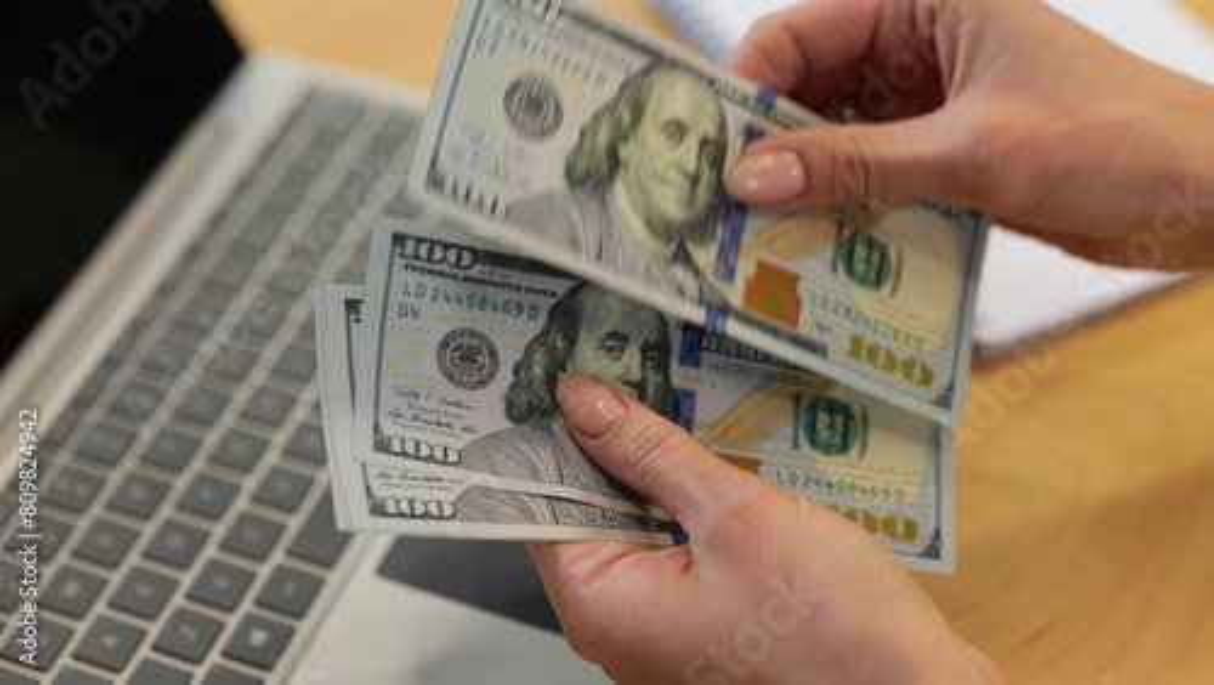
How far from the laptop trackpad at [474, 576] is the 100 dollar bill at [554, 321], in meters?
about 0.076m
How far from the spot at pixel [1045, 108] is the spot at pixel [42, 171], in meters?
about 0.296m
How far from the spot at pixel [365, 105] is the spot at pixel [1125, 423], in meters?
about 0.269m
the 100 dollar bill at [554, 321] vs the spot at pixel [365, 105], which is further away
the spot at pixel [365, 105]
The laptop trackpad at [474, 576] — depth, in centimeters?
about 53.1cm
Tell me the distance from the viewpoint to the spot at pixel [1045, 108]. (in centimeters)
about 54.7cm
